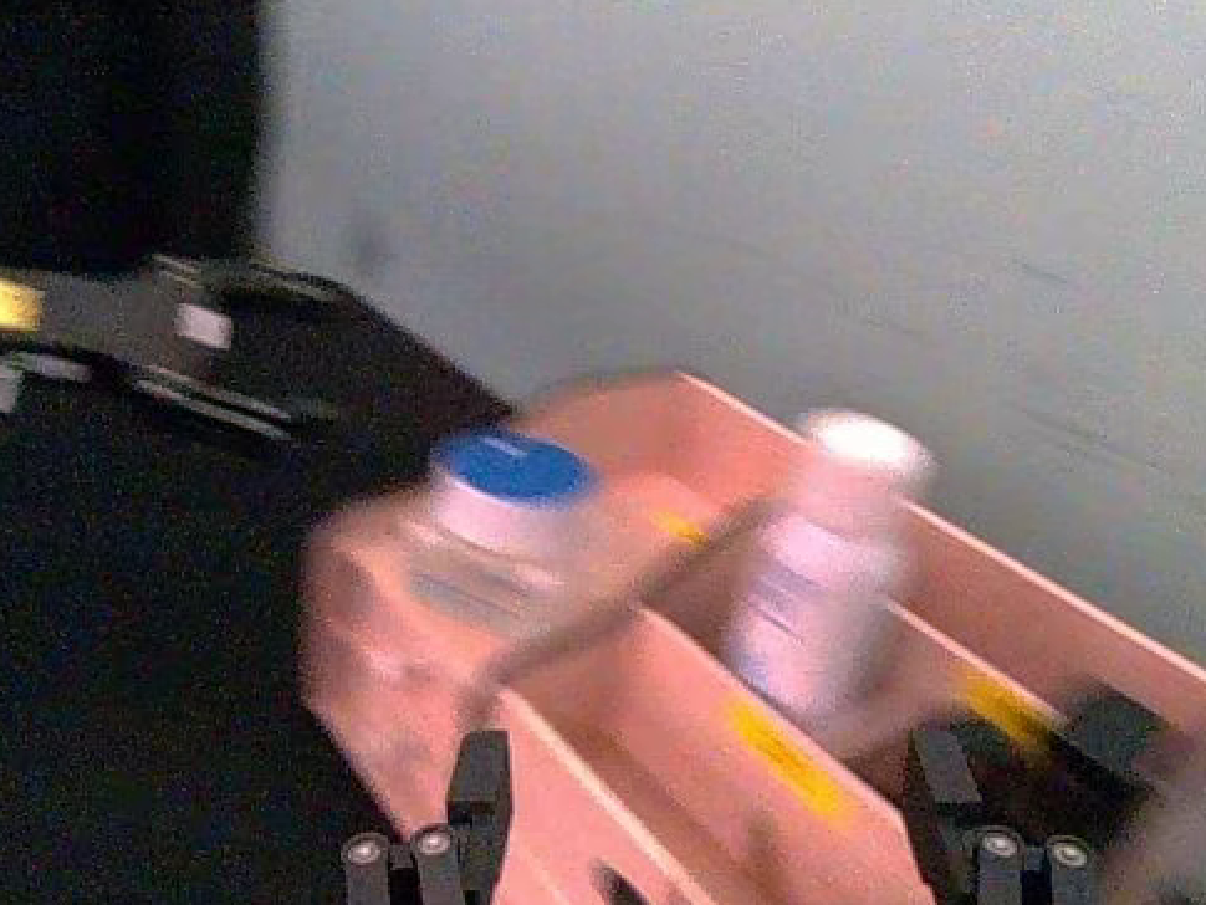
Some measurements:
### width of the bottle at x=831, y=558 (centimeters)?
around 4.3 cm

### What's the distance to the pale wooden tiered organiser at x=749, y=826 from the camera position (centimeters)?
around 31.7 cm

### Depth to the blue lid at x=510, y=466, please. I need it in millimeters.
around 346 mm

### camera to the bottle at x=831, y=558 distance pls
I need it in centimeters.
around 29.1 cm

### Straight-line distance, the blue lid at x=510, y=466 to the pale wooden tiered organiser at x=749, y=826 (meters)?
around 0.145 m

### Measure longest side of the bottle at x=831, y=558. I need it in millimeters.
around 96 mm

